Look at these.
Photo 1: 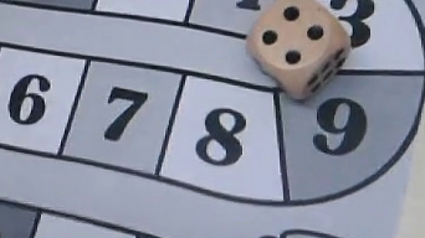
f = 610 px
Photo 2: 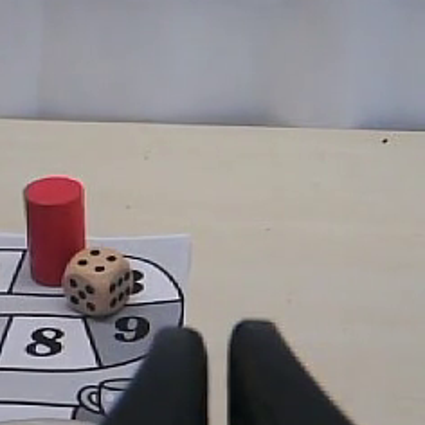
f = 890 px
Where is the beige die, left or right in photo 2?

left

